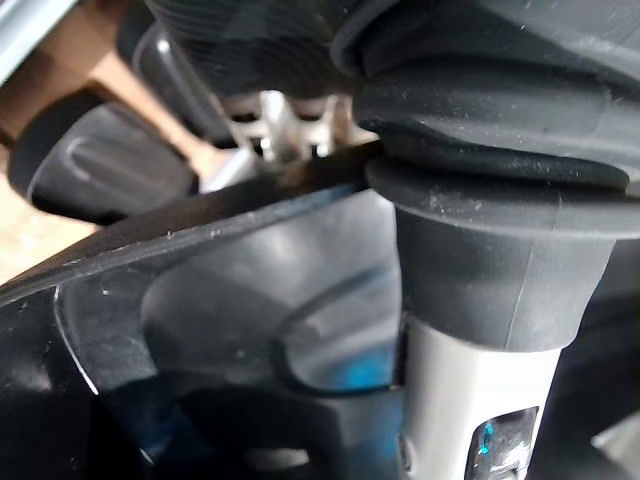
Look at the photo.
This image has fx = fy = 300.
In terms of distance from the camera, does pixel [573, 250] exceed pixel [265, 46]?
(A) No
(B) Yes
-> A
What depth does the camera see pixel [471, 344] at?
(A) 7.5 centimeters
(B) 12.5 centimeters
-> A
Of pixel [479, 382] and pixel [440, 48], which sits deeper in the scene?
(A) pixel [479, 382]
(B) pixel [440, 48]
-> A
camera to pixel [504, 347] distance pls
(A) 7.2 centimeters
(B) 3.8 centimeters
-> A
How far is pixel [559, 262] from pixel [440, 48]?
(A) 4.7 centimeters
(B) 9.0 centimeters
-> A
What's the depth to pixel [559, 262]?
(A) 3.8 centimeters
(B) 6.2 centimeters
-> B
